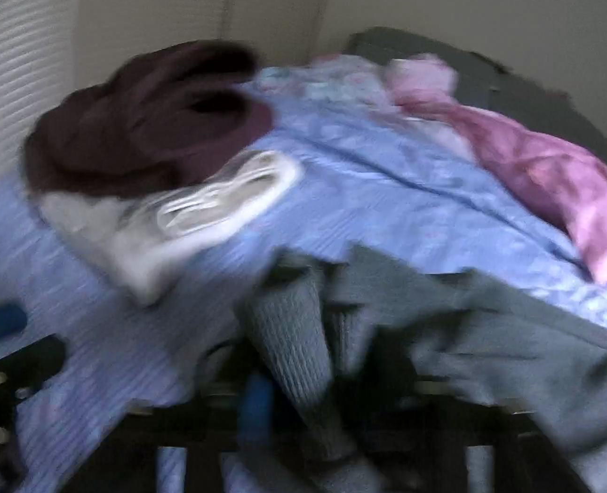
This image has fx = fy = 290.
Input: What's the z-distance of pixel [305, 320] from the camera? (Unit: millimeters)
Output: 92mm.
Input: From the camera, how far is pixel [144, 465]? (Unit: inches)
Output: 2.0in.
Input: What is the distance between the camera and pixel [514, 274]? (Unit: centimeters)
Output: 29.3cm.
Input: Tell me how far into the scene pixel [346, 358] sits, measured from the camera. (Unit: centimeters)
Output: 9.5cm.
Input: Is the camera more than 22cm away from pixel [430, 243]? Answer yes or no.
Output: Yes.
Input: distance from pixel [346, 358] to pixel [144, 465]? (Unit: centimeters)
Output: 7.5cm.
